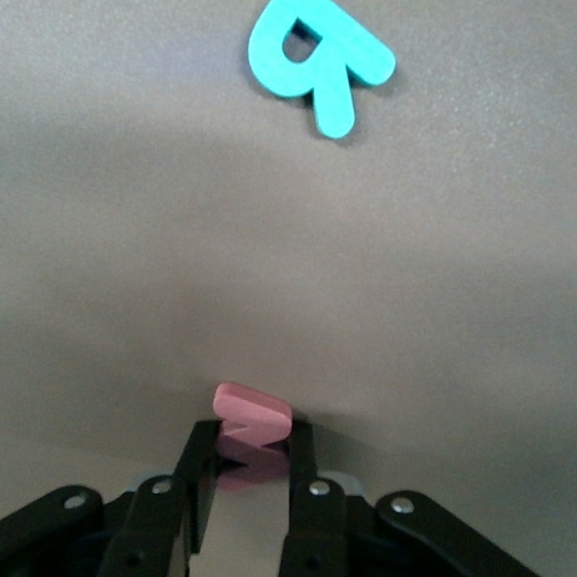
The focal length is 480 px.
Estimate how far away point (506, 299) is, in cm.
14.1
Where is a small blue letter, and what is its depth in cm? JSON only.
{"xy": [347, 47], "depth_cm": 11.6}
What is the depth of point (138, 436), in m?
0.154
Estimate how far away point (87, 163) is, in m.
0.131
